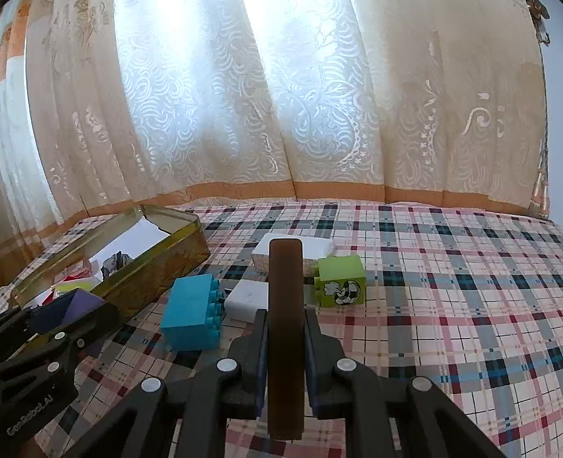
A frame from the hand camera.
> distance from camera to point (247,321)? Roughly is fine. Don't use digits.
Twenty centimetres.
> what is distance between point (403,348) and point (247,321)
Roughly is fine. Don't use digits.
Thirteen centimetres.
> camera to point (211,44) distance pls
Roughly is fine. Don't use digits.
Twenty-nine centimetres.
